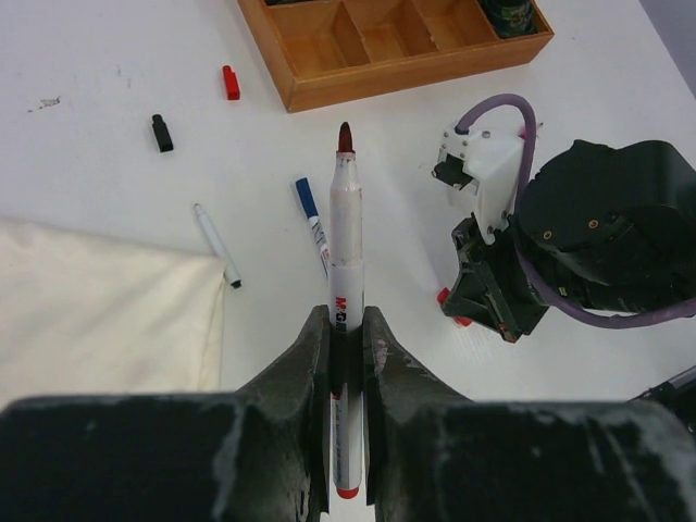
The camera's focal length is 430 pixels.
distance camera to pixel <599, 492> - 1 in.
distance to pixel <549, 312> minus distance to pixel <66, 123> - 3 in.
depth at pixel <660, 72> - 25 in.
distance from camera to pixel <345, 393> - 5 in.
